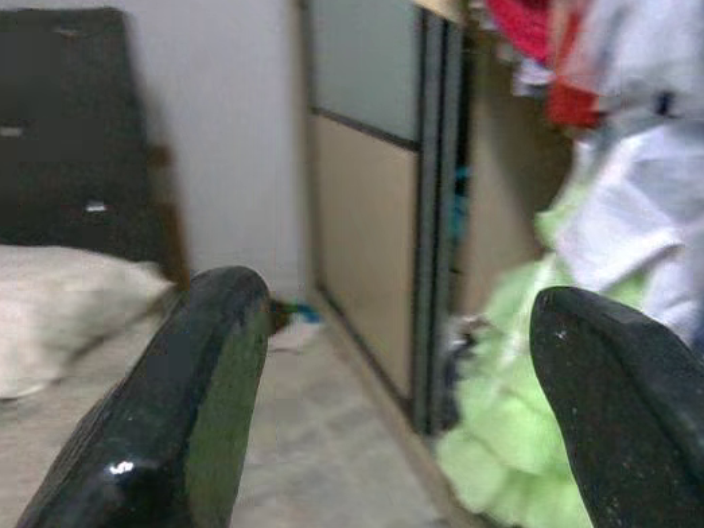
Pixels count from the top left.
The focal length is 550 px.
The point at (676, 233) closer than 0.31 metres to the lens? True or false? false
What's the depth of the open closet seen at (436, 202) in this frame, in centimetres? about 98.3 centimetres
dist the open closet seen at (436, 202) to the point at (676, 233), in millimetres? about 429 millimetres
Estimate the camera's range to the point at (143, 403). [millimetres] about 62 millimetres
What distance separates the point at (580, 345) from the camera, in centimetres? about 8.2 centimetres
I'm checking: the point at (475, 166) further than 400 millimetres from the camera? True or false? true
